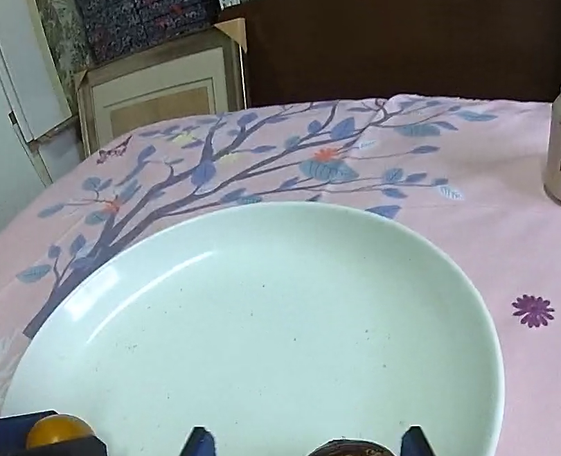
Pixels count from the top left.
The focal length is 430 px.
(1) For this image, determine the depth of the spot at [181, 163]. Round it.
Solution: 0.47 m
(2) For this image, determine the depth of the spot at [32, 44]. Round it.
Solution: 1.19 m
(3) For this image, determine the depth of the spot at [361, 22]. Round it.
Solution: 0.97 m
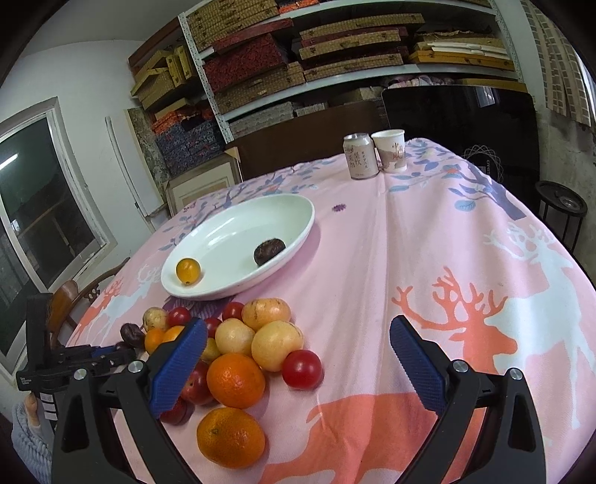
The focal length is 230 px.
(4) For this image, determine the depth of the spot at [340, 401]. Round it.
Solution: 0.13 m
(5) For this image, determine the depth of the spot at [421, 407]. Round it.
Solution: 0.11 m
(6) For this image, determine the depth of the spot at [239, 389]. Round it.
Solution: 0.13 m
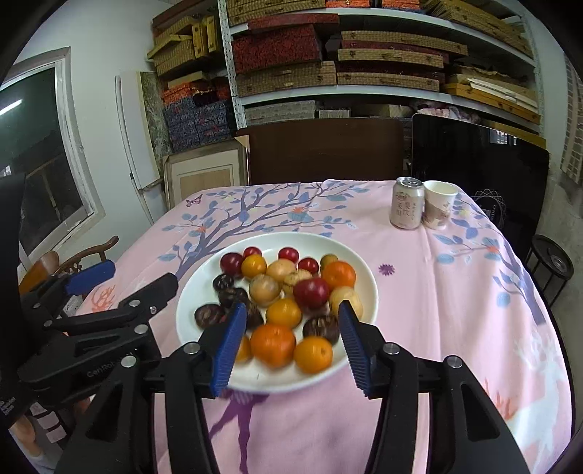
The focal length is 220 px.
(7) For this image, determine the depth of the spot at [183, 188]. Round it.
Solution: 1.30 m
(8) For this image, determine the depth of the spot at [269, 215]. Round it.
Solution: 0.50 m
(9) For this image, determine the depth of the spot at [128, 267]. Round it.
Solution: 0.39 m
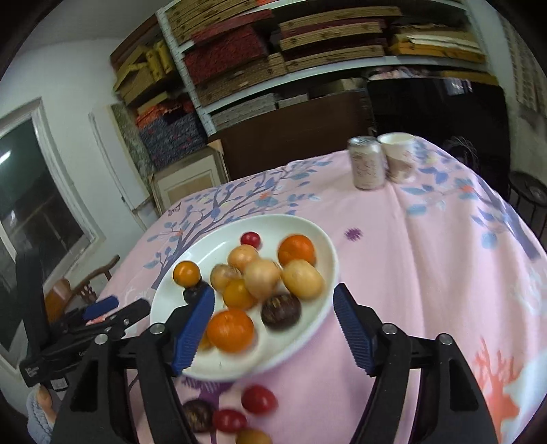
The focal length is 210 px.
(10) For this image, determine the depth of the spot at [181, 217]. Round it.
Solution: 0.56 m
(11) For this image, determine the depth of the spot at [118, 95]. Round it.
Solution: 1.01 m
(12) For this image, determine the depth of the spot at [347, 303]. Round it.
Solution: 0.10 m
